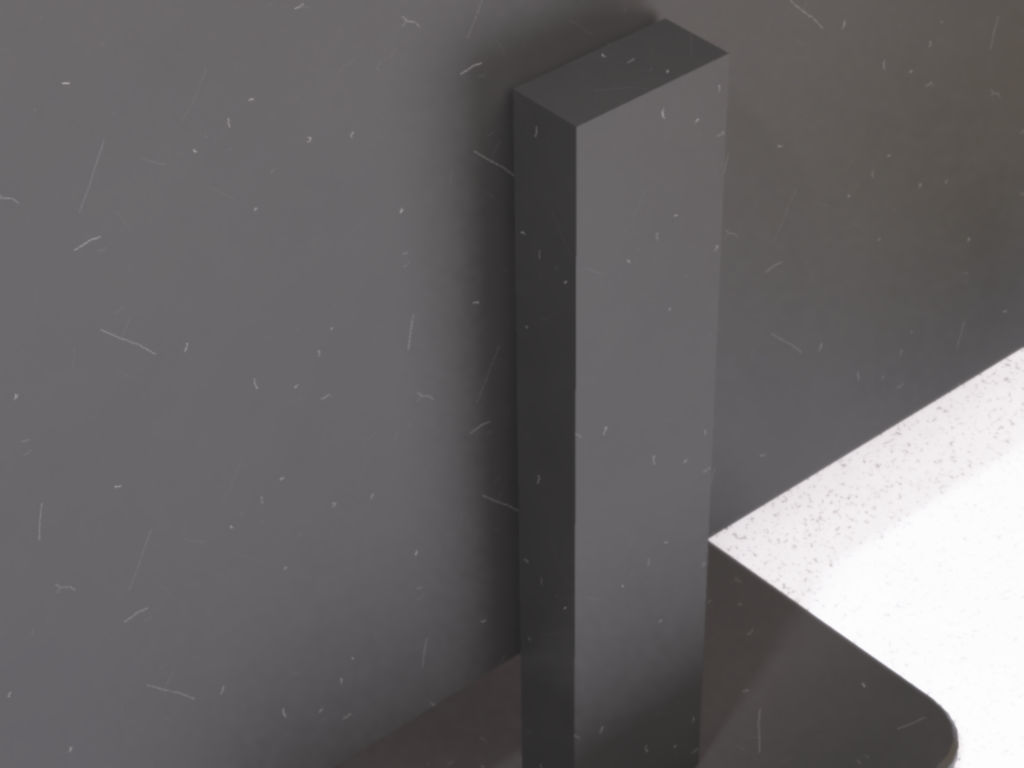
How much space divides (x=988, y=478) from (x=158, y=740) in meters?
0.397

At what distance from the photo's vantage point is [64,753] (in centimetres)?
72.3

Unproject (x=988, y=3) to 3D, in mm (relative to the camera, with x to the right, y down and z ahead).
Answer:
(149, -119, 850)

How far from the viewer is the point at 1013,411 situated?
105.7 cm

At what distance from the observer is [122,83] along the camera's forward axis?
62.8 centimetres

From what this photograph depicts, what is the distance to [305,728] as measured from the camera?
2.586 feet

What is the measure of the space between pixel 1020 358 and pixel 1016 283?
0.485 ft

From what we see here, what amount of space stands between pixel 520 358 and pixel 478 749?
18.5cm

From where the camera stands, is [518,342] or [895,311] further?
[895,311]

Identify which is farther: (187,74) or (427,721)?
(427,721)

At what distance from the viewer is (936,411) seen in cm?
105.8

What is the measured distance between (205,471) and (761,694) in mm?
281

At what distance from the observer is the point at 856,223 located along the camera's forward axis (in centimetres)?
85.7

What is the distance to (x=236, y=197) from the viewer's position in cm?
67.0

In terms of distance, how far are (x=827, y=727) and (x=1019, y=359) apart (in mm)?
236

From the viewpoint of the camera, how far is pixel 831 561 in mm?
989

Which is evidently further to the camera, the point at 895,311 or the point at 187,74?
the point at 895,311

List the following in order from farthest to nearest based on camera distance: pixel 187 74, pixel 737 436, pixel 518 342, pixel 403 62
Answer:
pixel 737 436
pixel 518 342
pixel 403 62
pixel 187 74

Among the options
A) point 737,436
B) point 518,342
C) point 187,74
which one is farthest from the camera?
point 737,436

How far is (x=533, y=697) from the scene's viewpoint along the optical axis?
2.777ft

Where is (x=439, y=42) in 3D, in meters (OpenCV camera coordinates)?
(-0.018, -0.087, 0.692)

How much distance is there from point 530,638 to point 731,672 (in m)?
0.121

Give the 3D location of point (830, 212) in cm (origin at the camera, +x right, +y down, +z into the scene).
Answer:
(9.9, -5.3, 84.5)
